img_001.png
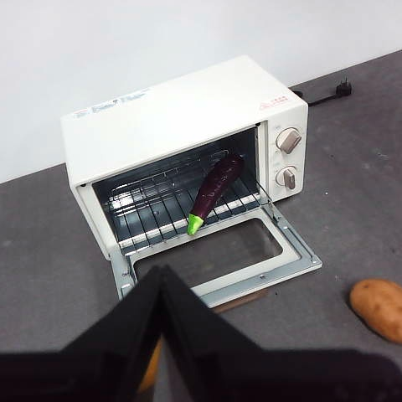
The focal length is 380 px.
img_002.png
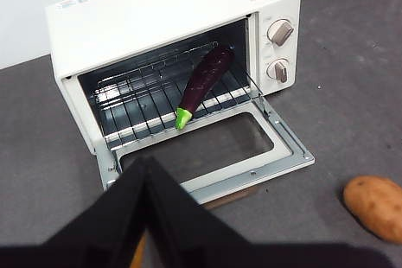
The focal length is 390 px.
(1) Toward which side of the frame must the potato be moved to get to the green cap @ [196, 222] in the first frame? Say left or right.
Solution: left
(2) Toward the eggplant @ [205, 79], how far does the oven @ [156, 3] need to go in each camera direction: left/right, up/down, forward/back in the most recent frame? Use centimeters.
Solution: right by 7.5 cm / down by 11.7 cm / back by 0.4 cm
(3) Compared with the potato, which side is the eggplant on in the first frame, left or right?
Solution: left
